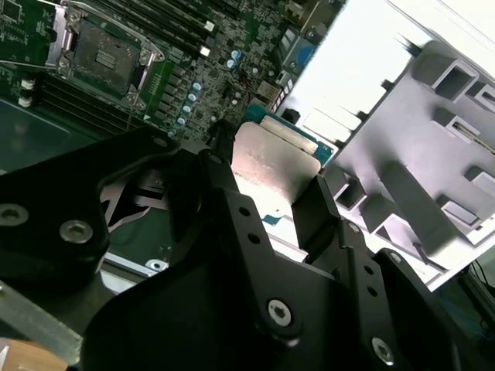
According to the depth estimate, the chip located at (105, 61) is 30.2 cm from the camera.
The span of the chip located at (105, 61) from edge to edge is 5.8 cm.
